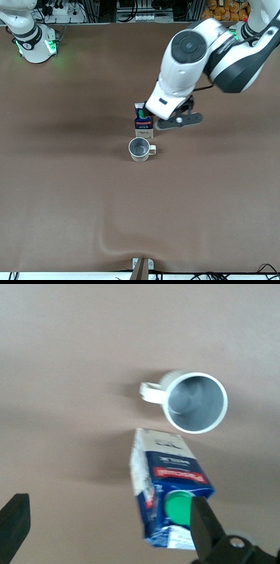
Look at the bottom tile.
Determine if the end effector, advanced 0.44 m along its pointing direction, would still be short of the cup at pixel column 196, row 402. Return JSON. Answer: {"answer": false}
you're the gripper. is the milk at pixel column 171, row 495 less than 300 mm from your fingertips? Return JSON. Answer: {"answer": true}
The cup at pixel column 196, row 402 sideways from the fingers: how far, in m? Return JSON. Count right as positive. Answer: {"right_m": 0.12}
